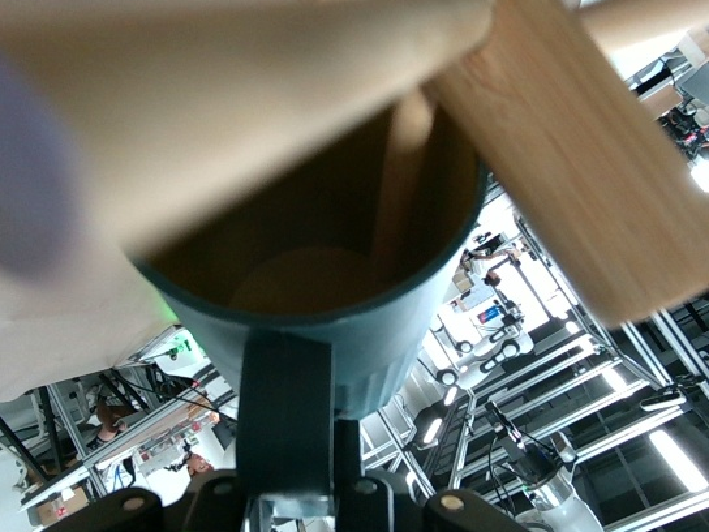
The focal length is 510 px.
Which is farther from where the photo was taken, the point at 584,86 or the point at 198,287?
the point at 198,287

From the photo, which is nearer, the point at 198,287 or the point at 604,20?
the point at 604,20

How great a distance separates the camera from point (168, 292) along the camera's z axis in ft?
0.32

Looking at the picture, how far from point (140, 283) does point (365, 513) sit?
0.76 metres

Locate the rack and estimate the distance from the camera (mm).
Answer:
[596, 155], 95 mm

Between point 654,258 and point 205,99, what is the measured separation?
89 mm

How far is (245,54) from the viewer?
0.10 metres

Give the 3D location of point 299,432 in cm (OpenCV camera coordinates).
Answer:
(-1.1, 3.2, 9.6)

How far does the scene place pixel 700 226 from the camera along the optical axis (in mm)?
91

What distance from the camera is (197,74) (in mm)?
101

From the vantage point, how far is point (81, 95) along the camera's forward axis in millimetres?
98

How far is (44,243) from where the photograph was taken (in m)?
0.53

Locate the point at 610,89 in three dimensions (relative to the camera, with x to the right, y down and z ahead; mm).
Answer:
(48, -33, 97)

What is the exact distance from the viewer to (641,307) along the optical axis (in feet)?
0.29

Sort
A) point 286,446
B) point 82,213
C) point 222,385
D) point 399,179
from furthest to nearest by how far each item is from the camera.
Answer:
point 222,385, point 82,213, point 399,179, point 286,446

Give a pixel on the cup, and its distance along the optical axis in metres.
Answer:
[322, 264], 0.194 metres

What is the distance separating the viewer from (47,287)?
0.62 metres

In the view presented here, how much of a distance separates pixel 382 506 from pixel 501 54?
97mm

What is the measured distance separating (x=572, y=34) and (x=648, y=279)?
0.05 metres
